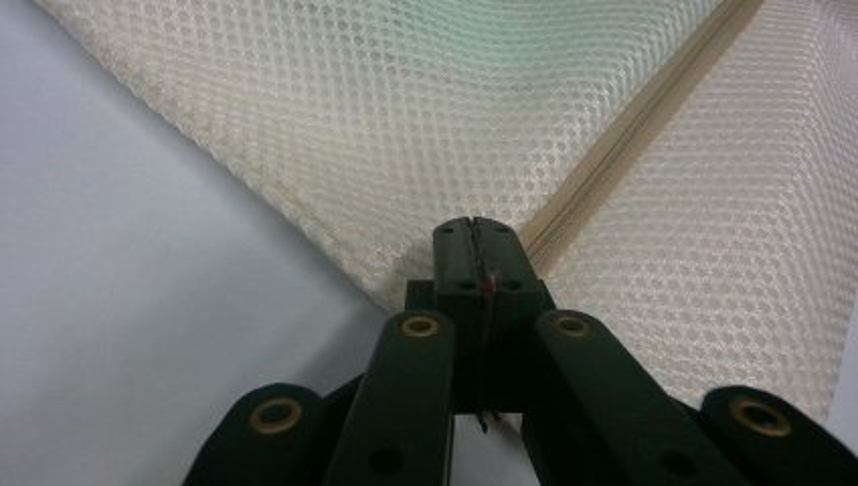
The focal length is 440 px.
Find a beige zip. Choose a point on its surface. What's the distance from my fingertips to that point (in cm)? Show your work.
Where the fingertips would meet: pixel (466, 272), depth ≈ 11.4 cm
Beige zip: pixel (547, 235), depth ≈ 10.8 cm
Forward = object depth − fingertip depth = 10.8 − 11.4 = -0.6 cm
Right of the fingertips ≈ 2.0 cm
Down from the fingertips ≈ -0.9 cm
Total distance = √(forward² + right² + down²) = √((-0.6)² + 2.0² + (-0.9)²) = 2.3 cm
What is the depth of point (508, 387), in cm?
7.8
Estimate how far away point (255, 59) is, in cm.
13.2
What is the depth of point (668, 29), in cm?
16.3
